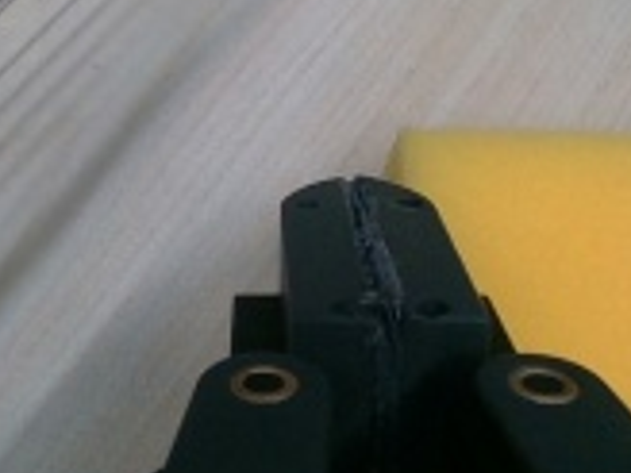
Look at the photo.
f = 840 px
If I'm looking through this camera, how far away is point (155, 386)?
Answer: In camera coordinates, point (155, 386) has a depth of 12.8 centimeters.
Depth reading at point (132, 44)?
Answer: The distance from the camera to point (132, 44) is 14.8 centimeters.
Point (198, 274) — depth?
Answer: The estimated depth of point (198, 274) from the camera is 13.5 centimeters.
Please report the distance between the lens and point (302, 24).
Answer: By my estimate, point (302, 24) is 15.5 centimeters from the camera.
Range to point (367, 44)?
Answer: Point (367, 44) appears at a camera distance of 15.5 centimeters.
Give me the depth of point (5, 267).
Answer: The range from the camera to point (5, 267) is 13.1 centimeters.
